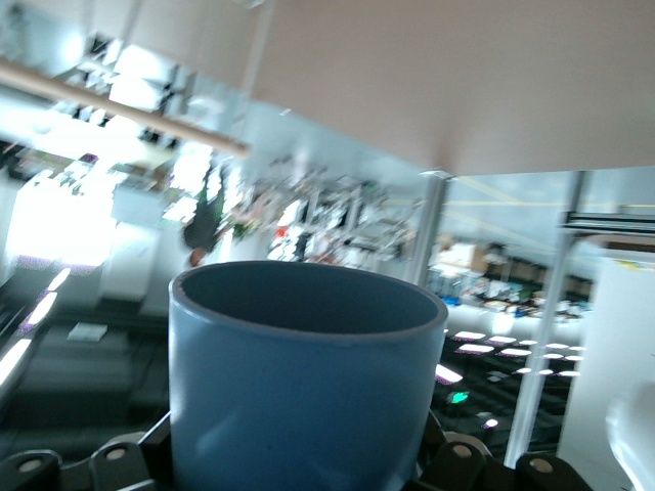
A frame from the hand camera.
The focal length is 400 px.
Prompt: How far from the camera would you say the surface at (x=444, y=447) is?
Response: ~0.107 m

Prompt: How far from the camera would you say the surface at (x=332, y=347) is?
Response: ~0.078 m

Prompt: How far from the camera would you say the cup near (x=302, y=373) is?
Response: ~0.078 m

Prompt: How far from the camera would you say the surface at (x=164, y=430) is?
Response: ~0.119 m

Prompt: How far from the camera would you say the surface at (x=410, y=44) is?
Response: ~0.418 m

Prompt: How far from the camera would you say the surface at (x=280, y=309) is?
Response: ~0.141 m

